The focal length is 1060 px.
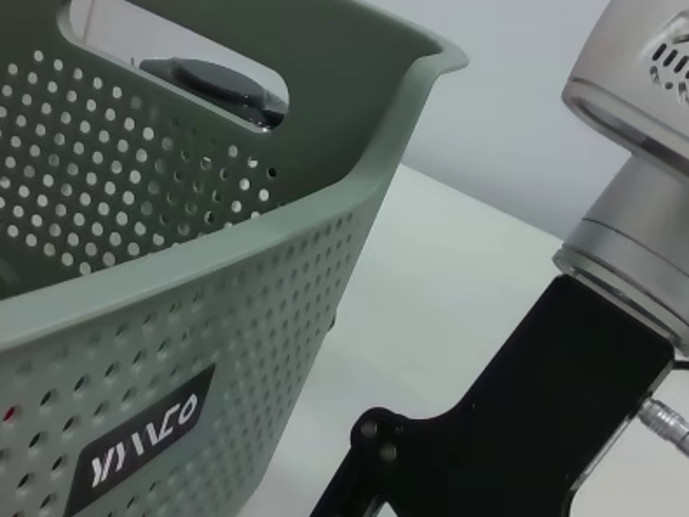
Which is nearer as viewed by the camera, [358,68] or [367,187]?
[367,187]

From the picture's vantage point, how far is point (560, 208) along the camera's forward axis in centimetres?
95.2

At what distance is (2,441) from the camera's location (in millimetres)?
195

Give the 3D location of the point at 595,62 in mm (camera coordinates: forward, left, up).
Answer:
(279, -64, 50)

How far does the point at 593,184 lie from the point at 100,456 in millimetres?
760

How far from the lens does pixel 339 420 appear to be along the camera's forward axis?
1.636 feet

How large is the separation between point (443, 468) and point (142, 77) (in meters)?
0.22

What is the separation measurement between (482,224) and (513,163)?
11.2 centimetres

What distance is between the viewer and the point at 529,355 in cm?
29.5

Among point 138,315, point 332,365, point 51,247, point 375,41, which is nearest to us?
point 138,315

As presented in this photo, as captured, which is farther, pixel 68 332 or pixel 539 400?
pixel 539 400

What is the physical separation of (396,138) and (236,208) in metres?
0.12

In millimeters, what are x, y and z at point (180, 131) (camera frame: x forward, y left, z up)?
(437, 68, 52)

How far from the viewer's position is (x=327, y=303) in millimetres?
361

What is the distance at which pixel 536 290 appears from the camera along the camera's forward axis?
76.6cm

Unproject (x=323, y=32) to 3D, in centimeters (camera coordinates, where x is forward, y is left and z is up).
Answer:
(40.5, 0.8, 8.6)

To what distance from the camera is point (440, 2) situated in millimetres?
945

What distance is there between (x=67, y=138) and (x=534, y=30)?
56.3cm

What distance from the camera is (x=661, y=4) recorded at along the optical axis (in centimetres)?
27.0

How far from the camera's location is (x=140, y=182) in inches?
17.64

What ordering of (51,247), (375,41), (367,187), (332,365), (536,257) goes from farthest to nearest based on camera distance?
(536,257), (332,365), (51,247), (375,41), (367,187)

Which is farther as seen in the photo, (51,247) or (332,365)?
(332,365)

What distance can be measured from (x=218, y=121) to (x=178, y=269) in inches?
8.72
